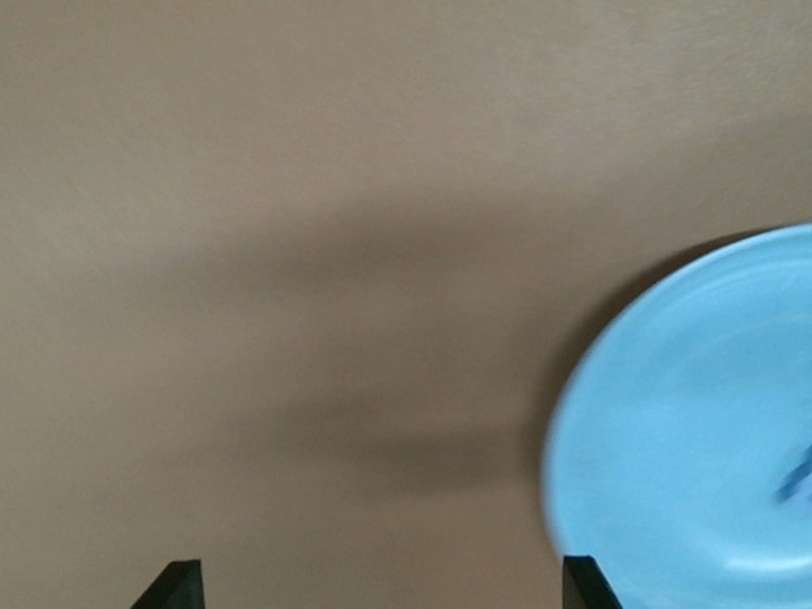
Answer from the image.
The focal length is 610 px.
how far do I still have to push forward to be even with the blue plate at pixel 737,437 That'd be 8.4 cm.
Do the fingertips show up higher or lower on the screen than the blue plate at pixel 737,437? The fingertips are lower in the photo.
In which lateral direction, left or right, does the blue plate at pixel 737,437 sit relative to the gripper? Right, as far as I can tell.
